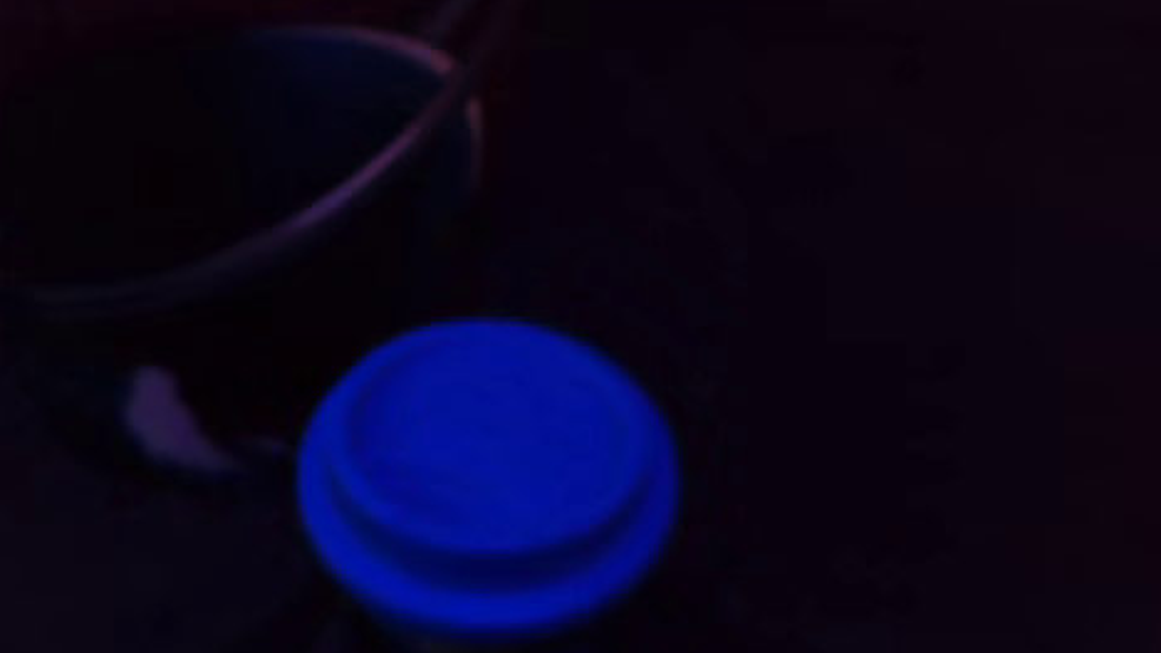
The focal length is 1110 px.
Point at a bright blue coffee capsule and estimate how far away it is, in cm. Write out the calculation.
Position in the image: (488, 476)
Edges: (299, 505), (675, 458)
Size in pixels = sqrt((675 - 299)^2 + (505 - 458)^2) = 379 px
True size ≈ 3.6 cm
Depth = focal length * true size / size in pixels = 1110 * 3.6 / 379 = 10.5 cm
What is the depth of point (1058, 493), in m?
0.150
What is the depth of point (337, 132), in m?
0.111
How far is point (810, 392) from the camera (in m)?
0.163
